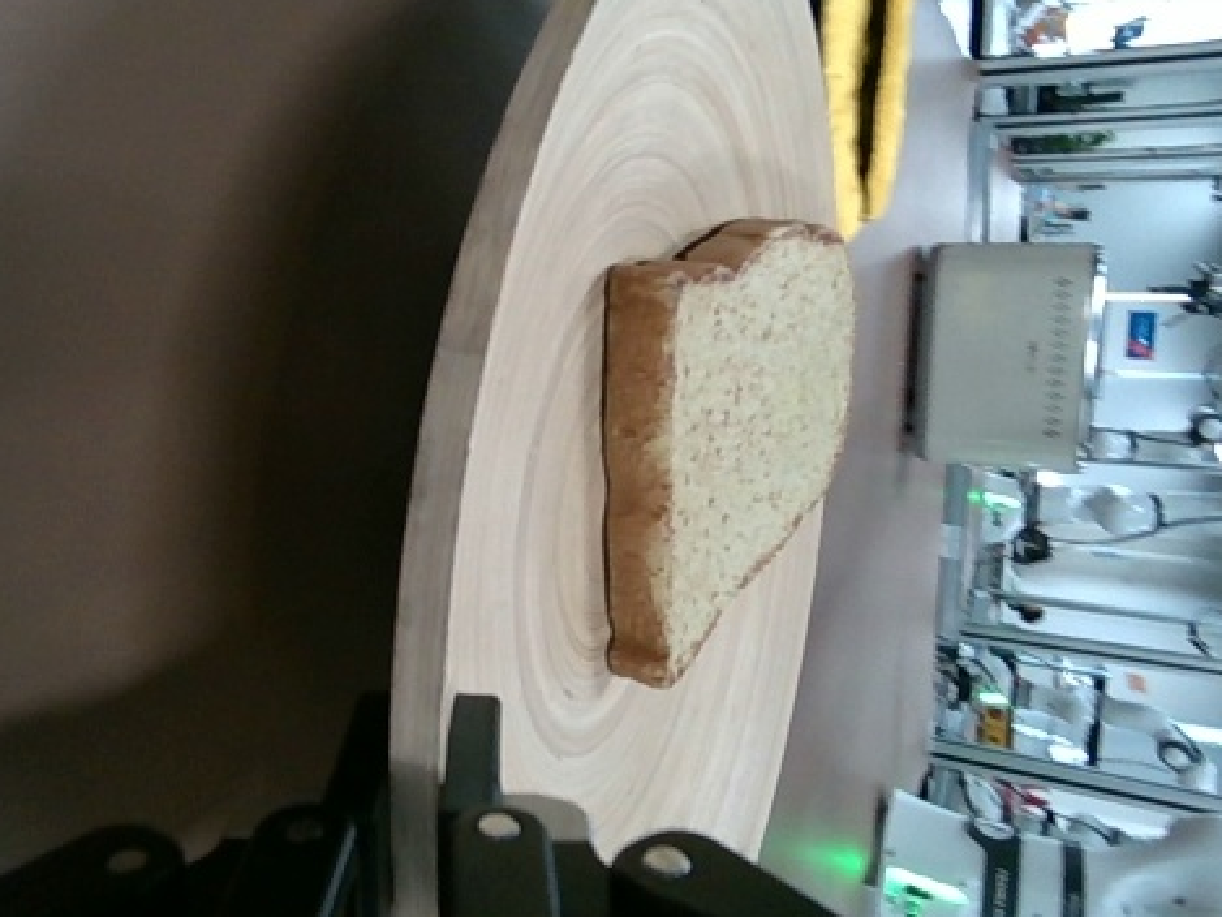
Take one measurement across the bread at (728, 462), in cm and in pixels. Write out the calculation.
Actual span ≈ 11.1 cm
Opposite edges: (728, 225), (728, 603)
Apparent span = 603 - 225 = 378 px
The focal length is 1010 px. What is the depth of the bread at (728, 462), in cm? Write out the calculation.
Distance = focal length · actual span / apparent span = 1010 · 11.1 / 378 = 29.7 cm
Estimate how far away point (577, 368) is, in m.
0.248
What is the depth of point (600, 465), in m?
0.266
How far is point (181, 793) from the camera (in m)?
0.178
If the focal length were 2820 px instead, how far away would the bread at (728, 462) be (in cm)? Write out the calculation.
Distance = focal length · actual span / apparent span = 2820 · 11.1 / 378 = 82.8 cm
